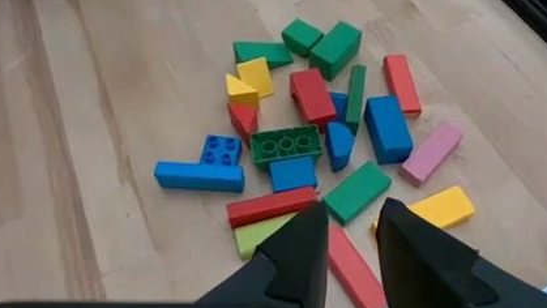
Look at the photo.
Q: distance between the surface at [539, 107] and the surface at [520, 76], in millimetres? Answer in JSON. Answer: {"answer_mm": 45}
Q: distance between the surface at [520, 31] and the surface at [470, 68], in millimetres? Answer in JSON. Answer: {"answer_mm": 99}
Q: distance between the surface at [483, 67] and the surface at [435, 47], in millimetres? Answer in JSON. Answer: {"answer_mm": 60}
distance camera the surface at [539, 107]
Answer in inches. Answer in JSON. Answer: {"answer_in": 16.9}
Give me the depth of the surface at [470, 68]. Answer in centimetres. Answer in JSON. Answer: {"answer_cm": 45.9}
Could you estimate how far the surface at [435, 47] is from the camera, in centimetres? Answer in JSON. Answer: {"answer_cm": 47.7}
